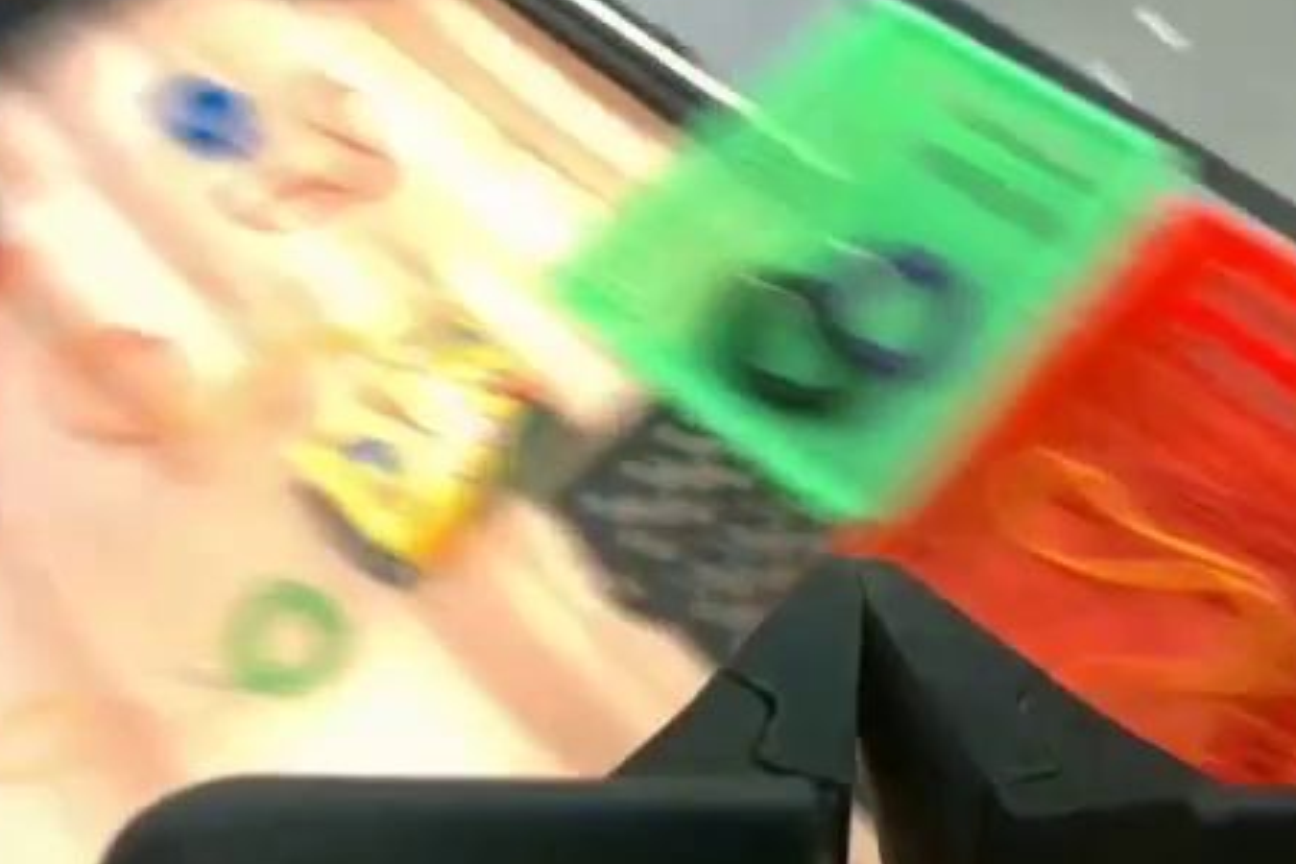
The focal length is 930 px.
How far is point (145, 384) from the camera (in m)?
0.463
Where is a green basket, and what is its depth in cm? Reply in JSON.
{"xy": [911, 142], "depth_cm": 32.5}
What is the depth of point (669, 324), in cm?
29.1
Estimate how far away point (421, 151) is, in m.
0.526
